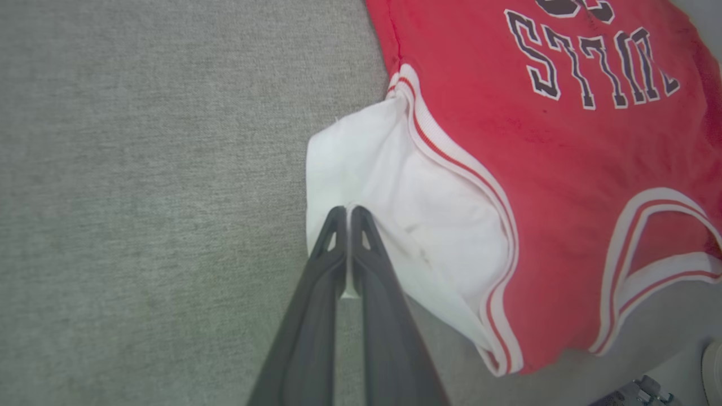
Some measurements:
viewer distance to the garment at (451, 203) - 14.1cm
